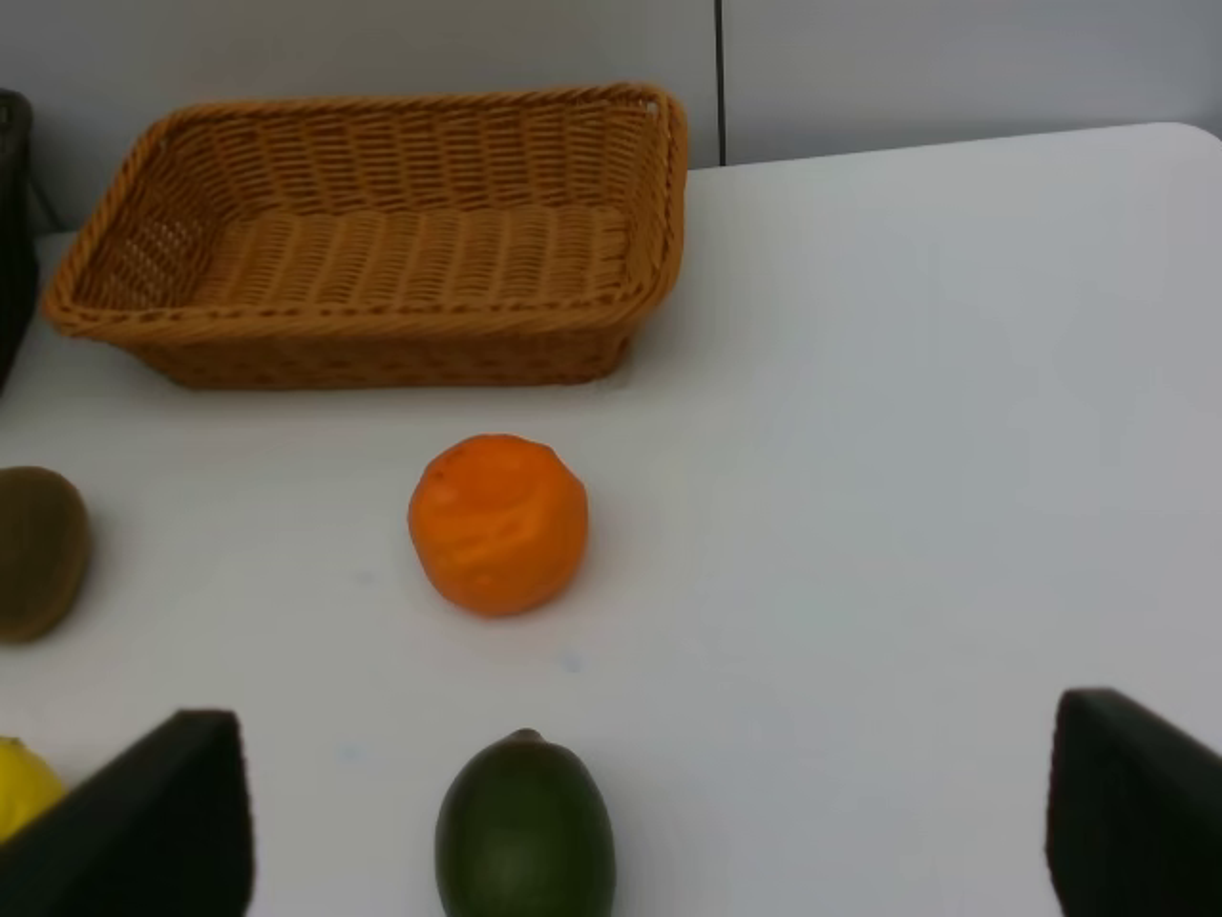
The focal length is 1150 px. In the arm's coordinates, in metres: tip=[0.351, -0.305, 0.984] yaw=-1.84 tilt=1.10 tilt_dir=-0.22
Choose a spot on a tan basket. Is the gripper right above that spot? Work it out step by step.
Tan basket: pixel (363, 354)
Spot straight below the gripper: below the picture
Offset right in the picture ≈ -0.140 m
Offset up in the picture ≈ 0.332 m
Picture right, in the arm's axes = (cos(yaw), sin(yaw)) = (cos(-1.84), sin(-1.84)) = (-0.266, -0.964)
Picture up, in the arm's axes = (-sin(yaw), cos(yaw)) = (0.964, -0.266)
Move = offset right × picture right + offset up × picture up = -0.140 × (-0.266, -0.964) + 0.332 × (0.964, -0.266) = (0.357, 0.047) m
New position = tip + move = (0.351, -0.305) + (0.357, 0.047) = (0.708, -0.258) m
Distance to move = √(0.357² + 0.047²) = 0.360 m
Lined up (within 0.02 m)? 0.360 ≥ 0.02, so no
